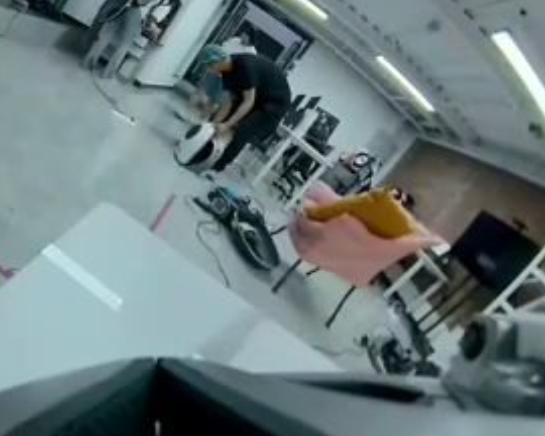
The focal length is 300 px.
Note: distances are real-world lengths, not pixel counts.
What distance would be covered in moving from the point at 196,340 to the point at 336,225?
139.5 cm

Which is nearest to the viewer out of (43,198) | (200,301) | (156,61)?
(200,301)

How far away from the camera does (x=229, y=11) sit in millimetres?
4928

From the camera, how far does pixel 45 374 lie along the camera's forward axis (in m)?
0.20

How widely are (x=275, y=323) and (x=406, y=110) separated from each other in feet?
20.48

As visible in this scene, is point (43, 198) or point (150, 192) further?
point (150, 192)

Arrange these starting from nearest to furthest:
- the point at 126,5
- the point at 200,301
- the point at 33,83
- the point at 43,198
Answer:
the point at 200,301 < the point at 43,198 < the point at 33,83 < the point at 126,5

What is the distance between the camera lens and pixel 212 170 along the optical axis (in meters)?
2.75

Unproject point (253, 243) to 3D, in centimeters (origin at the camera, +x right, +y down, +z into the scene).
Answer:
(-11.7, 16.0, 197.0)

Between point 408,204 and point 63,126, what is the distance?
4.49m

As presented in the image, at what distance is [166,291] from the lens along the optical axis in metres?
0.43

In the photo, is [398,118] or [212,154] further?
[398,118]

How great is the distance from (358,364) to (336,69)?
4.97m

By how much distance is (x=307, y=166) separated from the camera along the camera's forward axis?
15.460 feet

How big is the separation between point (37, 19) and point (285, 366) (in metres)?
3.67

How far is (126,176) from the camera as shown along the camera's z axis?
153.0cm

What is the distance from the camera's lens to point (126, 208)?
1.30 m

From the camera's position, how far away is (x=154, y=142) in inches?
92.39

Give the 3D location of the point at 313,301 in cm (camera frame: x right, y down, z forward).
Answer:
(30.0, 57.5, 218.9)

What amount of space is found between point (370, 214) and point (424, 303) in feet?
10.30

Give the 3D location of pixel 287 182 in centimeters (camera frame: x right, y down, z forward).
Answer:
(23.9, -53.7, 483.8)

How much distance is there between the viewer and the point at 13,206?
763mm

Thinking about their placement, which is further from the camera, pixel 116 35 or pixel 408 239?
pixel 116 35
